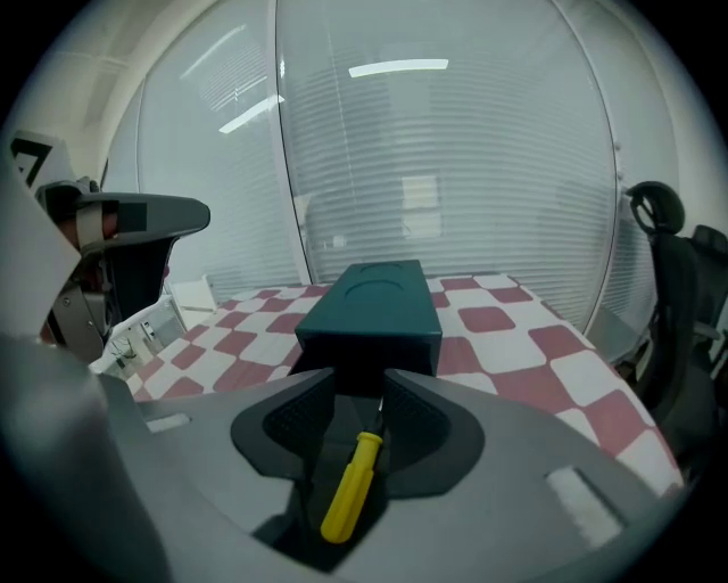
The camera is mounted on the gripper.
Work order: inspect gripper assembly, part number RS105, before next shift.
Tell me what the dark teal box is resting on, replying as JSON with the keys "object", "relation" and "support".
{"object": "dark teal box", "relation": "on", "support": "checkered tablecloth"}
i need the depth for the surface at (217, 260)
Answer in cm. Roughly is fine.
The depth of the surface at (217, 260) is 52 centimeters.
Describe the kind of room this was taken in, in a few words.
An office-like room with glass partitions
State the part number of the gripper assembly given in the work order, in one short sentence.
The part number of the gripper assembly is RS105.
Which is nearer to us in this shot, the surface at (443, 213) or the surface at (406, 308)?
Of the surface at (406, 308) and the surface at (443, 213), the one nearer the lens is the surface at (406, 308).
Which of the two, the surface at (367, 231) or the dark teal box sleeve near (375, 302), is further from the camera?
In this photo, of the surface at (367, 231) and the dark teal box sleeve near (375, 302), the more distant one is the surface at (367, 231).
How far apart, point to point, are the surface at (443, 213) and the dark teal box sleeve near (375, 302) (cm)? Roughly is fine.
The surface at (443, 213) and the dark teal box sleeve near (375, 302) sit about 30 centimeters from each other.
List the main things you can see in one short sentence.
I can see a teal box, a yellow-handled tool, a checkered table, gripper jaws, a robot arm, glass panels with blinds and a black chair.
